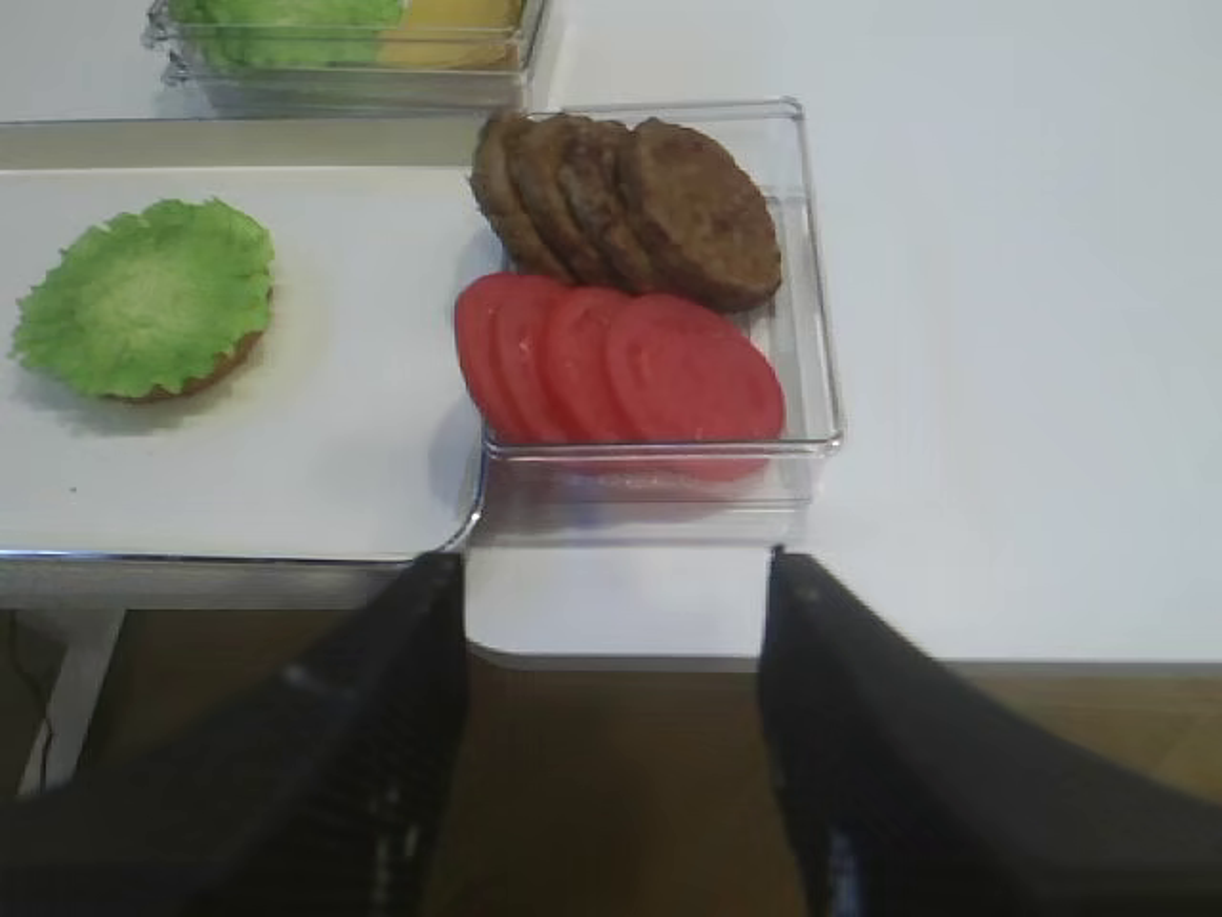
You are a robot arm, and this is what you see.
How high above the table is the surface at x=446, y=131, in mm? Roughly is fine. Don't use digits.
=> Eighteen millimetres
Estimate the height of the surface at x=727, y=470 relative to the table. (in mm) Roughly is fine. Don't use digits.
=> Twenty millimetres
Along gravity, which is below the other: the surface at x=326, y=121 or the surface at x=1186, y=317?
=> The surface at x=1186, y=317
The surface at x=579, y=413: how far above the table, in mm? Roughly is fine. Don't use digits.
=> Forty-seven millimetres
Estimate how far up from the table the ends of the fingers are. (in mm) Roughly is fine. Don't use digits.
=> Two hundred seventeen millimetres
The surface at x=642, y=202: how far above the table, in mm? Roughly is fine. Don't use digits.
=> Sixty-two millimetres
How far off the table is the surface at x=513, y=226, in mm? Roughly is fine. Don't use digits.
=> Sixty-three millimetres
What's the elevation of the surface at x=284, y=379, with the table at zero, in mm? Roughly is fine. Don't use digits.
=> Zero millimetres
